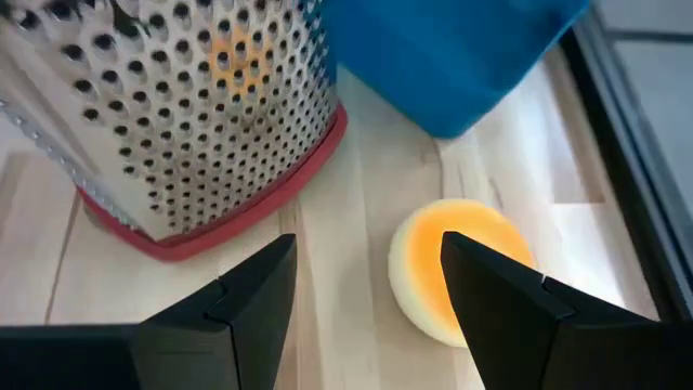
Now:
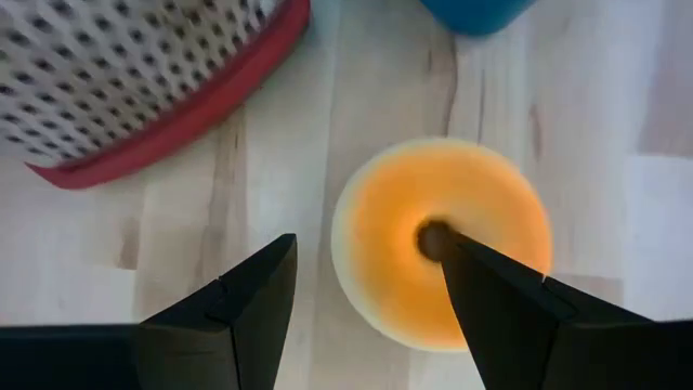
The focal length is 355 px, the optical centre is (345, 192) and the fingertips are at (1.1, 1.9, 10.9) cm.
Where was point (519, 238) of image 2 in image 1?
[512, 252]
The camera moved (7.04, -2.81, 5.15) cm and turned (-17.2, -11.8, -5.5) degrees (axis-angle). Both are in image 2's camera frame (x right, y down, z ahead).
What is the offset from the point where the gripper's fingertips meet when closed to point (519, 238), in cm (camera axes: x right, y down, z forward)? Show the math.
Same point in image 1: (512, 252)
Lens distortion: small
Without the rotation = (512, 252) rotated by (17.2, 11.8, 5.5) degrees = (607, 167)
Disparity in x = 607 - 519 = 88 px
Pixels from centre = 607 - 345 = 262 px
Depth = (focal length · move right - pixels from centre · move ahead) / disparity = (355 · 7.04 - 262 · 5.15) / 88 = (2499.2 - 1349.3) / 88 = 1149.9 / 88 = 13.1 cm
Right of the camera = (x - centre x) · depth / focal length = (519 - 345) · 13.1 / 355 = 6.4 cm
Down from the camera = (y - centre y) · depth / focal length = (238 - 192) · 13.1 / 355 = 1.7 cm
From the fingertips = (right, down, depth) - fingertips = (6.4, 1.7, 13.1) - (1.1, 1.9, 10.9) = (5.3, -0.2, 2.2) cm
Is that point where the fingertips would close? no
